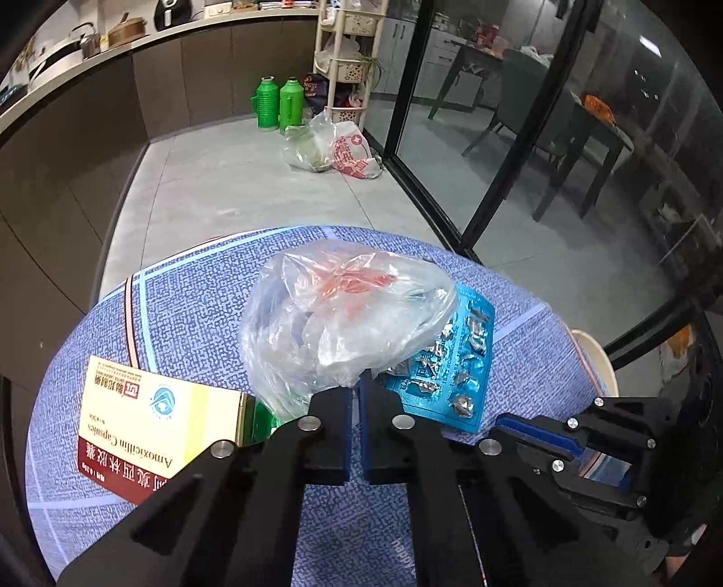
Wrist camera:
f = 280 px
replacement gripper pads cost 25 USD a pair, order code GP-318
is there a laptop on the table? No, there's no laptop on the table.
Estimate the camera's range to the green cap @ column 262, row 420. about 0.134 m
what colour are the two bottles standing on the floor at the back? They're both green.
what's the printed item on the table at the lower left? a box of amoxicillin capsules
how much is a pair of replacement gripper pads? 25 USD
